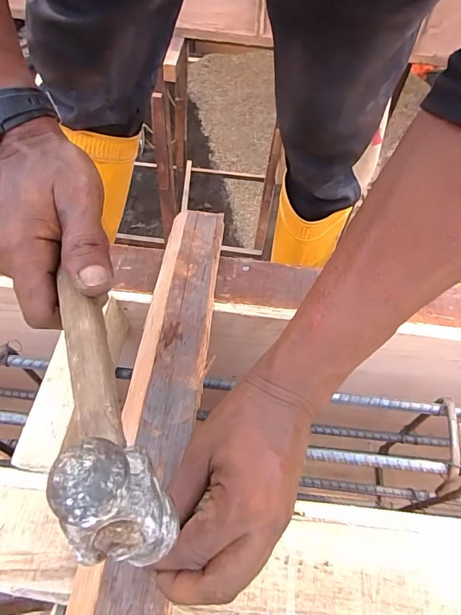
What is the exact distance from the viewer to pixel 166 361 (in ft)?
1.11

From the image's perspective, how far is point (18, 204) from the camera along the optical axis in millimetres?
227

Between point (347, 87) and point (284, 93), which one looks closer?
point (347, 87)

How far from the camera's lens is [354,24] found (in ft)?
1.21

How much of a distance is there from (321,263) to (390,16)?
1.111ft

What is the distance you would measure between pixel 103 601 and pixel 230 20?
1710 millimetres

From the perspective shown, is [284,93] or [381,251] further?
[284,93]

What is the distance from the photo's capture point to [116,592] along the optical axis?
0.844ft

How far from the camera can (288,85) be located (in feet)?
1.50

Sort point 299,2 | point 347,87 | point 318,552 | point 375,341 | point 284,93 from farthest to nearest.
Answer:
point 284,93
point 347,87
point 299,2
point 318,552
point 375,341

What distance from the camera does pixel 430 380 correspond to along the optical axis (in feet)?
1.56

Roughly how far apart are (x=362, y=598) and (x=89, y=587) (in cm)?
17.6

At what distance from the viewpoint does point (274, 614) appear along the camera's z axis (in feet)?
0.89

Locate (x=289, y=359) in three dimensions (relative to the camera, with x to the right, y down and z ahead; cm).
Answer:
(3.8, 3.3, 26.2)

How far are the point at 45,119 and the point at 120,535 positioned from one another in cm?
23.6

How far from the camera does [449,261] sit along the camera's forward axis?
0.21 metres

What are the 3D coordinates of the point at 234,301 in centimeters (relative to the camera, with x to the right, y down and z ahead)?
(0.3, -0.6, 39.3)

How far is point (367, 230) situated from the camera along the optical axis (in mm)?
229

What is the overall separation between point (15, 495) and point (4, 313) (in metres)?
0.20

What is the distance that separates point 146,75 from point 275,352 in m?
0.42

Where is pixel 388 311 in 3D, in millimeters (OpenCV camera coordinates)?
(92, 2, 237)

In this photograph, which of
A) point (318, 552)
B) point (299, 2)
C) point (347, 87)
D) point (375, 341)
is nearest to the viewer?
point (375, 341)

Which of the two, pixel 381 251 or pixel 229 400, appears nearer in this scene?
pixel 381 251
